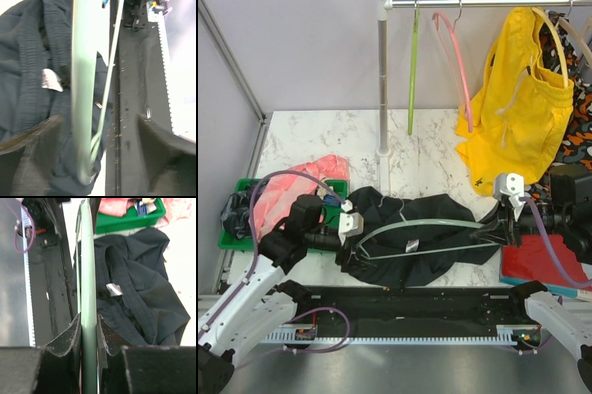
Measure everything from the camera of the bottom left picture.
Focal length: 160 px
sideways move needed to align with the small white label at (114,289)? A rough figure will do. right 0.07 metres
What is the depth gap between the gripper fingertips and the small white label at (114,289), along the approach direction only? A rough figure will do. 0.22 metres
